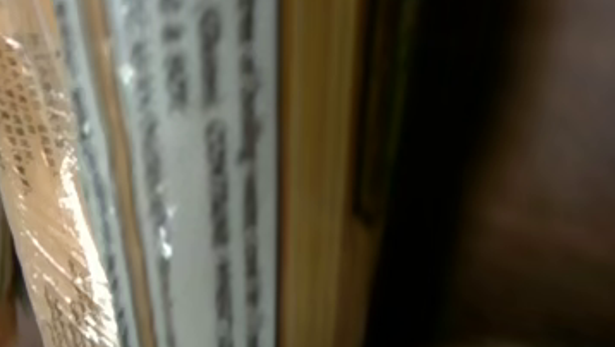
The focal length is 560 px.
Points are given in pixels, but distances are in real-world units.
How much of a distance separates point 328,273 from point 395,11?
0.027 metres

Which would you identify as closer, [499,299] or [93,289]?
[499,299]

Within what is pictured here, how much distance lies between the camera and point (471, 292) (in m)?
0.075

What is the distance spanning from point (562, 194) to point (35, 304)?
129 millimetres

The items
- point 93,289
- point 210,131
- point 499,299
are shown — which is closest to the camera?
point 210,131

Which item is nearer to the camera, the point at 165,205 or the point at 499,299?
the point at 165,205

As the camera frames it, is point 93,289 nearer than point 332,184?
No

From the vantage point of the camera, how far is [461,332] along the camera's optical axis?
0.258 ft

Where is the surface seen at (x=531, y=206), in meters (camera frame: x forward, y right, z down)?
(0.066, 0.025, 0.004)

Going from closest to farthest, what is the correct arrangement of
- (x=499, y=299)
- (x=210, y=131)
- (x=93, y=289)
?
(x=210, y=131)
(x=499, y=299)
(x=93, y=289)

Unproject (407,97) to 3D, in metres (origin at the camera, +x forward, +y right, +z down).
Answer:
(0.065, 0.011, -0.009)

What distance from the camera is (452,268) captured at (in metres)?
0.076

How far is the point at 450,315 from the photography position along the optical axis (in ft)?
0.258

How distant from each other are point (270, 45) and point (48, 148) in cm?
9.0

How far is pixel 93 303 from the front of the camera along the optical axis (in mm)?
125

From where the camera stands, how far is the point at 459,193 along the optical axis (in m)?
0.071

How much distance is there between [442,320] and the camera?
0.080 meters

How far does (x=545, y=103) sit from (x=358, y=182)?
2.1cm

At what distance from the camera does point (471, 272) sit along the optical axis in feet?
0.242

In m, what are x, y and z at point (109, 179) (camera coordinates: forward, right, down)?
(0.054, -0.020, 0.001)

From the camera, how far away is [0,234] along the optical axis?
0.548 feet

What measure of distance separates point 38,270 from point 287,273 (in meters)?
0.102
